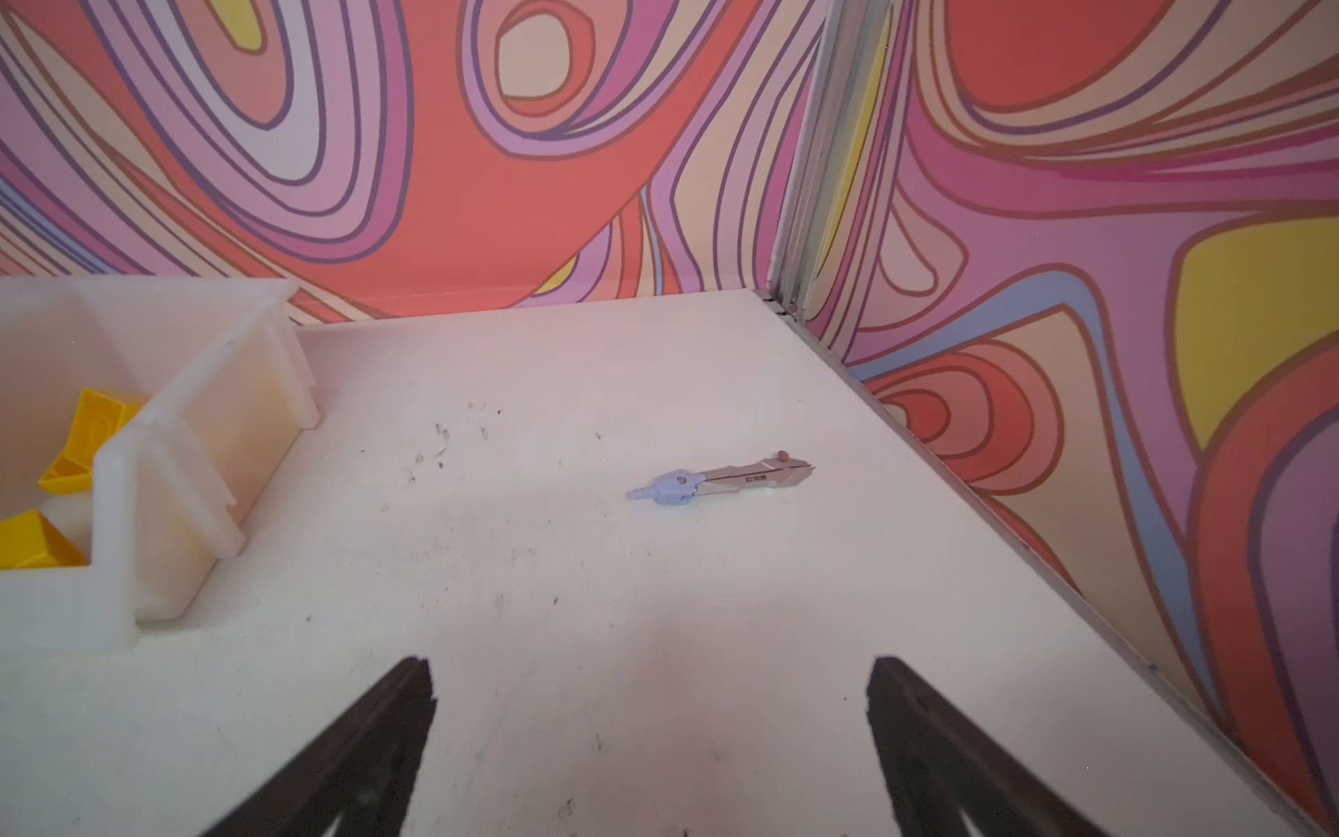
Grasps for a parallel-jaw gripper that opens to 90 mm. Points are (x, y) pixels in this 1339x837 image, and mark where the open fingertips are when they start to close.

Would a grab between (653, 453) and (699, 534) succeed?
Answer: Yes

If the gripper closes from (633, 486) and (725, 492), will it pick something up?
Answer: No

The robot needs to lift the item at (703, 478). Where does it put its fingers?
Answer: [[672, 456], [716, 518]]

